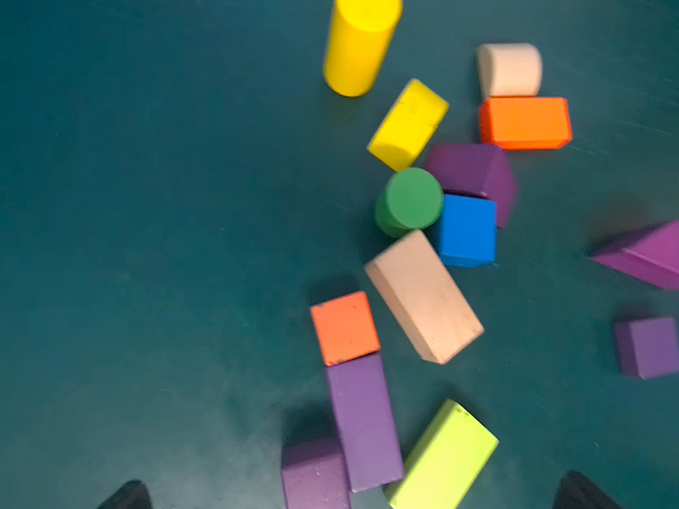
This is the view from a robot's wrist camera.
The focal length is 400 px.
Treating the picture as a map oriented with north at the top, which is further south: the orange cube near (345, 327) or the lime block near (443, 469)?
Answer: the lime block
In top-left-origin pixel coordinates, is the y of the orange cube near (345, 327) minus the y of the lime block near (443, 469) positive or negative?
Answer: negative
